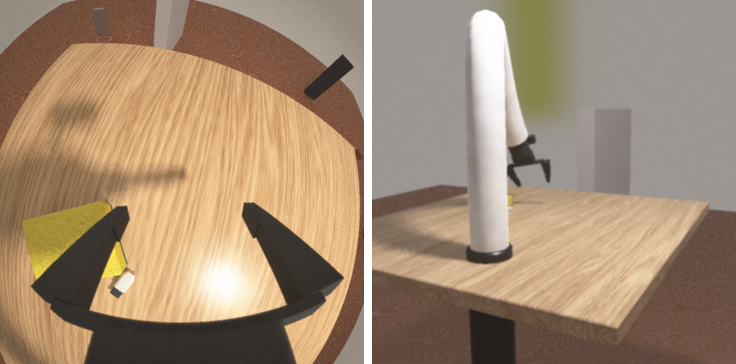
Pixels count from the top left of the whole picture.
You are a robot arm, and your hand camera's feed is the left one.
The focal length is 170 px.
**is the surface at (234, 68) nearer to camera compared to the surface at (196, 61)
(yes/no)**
No.

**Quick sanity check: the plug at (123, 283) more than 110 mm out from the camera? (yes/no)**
Yes.

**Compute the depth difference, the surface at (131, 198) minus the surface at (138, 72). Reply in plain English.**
-39 mm.

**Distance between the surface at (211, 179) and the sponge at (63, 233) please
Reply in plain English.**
It's about 171 mm.

